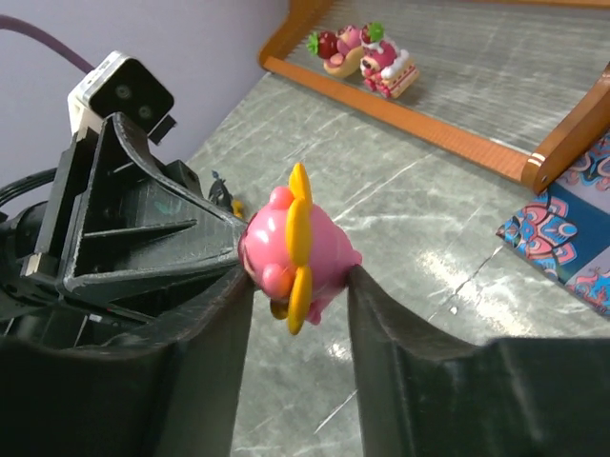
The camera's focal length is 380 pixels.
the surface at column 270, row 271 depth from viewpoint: 119 millimetres.
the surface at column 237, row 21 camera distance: 596 millimetres.
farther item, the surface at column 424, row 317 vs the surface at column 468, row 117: The surface at column 468, row 117.
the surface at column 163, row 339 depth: 75 millimetres.
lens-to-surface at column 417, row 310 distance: 297 millimetres.
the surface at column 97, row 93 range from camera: 215 millimetres.
